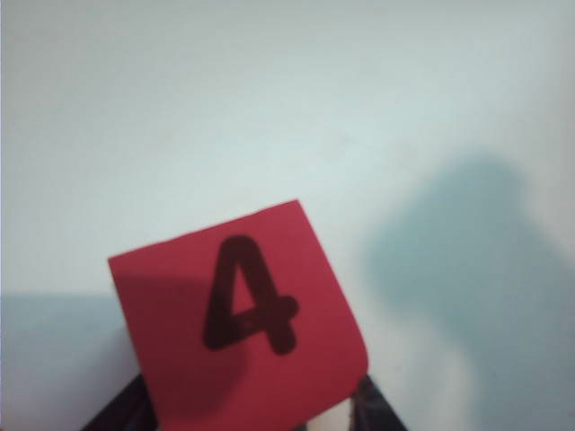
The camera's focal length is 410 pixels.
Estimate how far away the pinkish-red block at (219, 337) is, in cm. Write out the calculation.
True size ≈ 4.9 cm
Edge pixels: (139, 362), (344, 298)
Apparent size = √((344 - 139)² + (362 - 298)²) = 215 px
Distance from the camera = focal length · true size / apparent size = 410 · 4.9 / 215 = 9.3 cm
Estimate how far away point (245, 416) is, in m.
0.09
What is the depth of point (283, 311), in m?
0.10
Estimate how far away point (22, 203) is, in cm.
14.6
